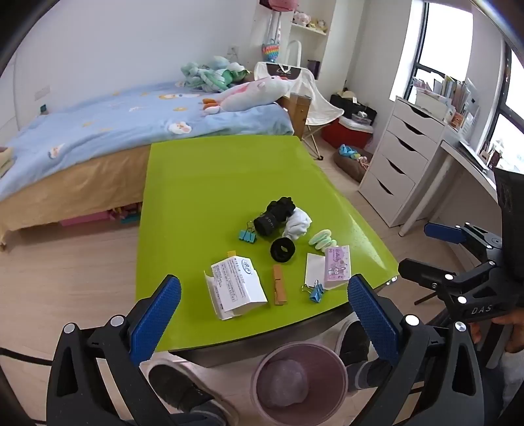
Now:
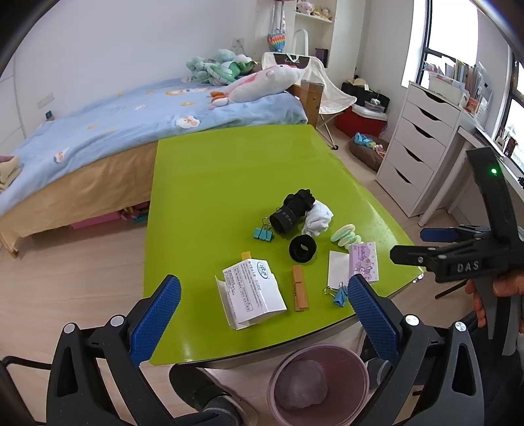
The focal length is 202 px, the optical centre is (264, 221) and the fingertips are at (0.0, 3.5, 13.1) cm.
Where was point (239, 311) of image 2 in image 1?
[225, 301]
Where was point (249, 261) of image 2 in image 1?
[234, 258]
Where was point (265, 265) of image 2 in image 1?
[249, 262]
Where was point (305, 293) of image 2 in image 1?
[284, 289]
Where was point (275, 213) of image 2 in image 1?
[258, 217]
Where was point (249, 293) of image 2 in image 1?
[234, 285]
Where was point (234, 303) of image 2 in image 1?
[220, 295]
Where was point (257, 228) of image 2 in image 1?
[242, 231]
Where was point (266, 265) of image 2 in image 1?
[249, 262]
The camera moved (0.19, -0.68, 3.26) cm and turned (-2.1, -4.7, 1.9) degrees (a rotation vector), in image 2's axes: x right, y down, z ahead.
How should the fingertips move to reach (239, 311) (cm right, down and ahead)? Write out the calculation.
In image 1: (225, 301)
Lens distortion: too large to triangulate
Depth by eye ≈ 19.0 cm
Right of the camera ≈ -2.6 cm
Down from the camera ≈ 9.1 cm
Offset = (right, down, depth) - fingertips = (-2.6, 9.1, 19.0) - (0.0, 3.5, 13.1) = (-2.6, 5.6, 5.9) cm
Between the fingers? no
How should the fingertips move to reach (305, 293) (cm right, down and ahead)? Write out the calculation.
In image 1: (284, 289)
Lens distortion: too large to triangulate
Depth by eye ≈ 23.4 cm
Right of the camera ≈ 5.0 cm
Down from the camera ≈ 8.8 cm
Offset = (right, down, depth) - fingertips = (5.0, 8.8, 23.4) - (0.0, 3.5, 13.1) = (5.0, 5.3, 10.3) cm
Between the fingers? no
